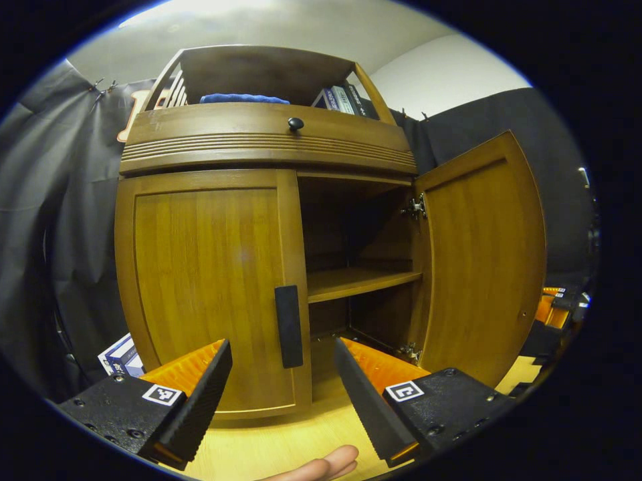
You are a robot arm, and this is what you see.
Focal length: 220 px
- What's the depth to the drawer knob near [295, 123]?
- Approximately 285 millimetres
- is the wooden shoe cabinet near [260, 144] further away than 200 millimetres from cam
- Yes
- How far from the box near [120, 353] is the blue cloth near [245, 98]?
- Approximately 552 millimetres
